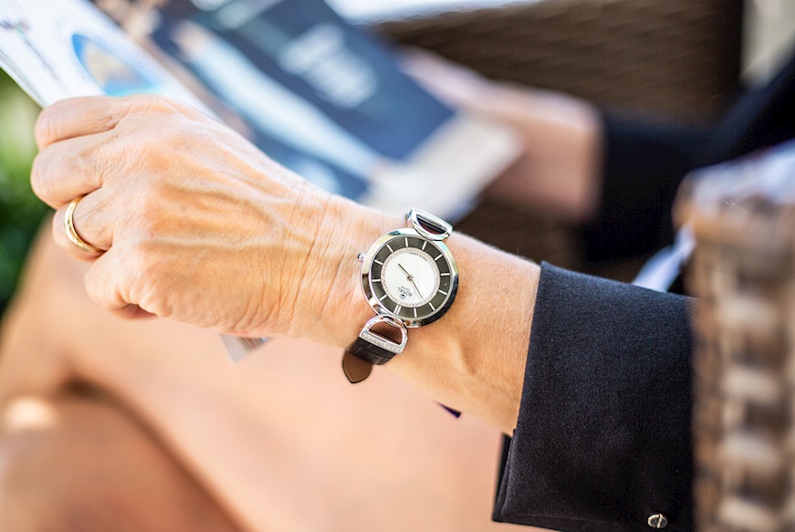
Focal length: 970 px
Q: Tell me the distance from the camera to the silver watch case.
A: 35.5 cm
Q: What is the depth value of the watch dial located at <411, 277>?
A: 35.1 cm
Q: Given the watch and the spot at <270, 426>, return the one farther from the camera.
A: The spot at <270, 426>
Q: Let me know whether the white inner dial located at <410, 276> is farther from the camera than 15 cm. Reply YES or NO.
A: YES
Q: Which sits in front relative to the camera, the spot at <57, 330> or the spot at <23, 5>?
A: The spot at <23, 5>
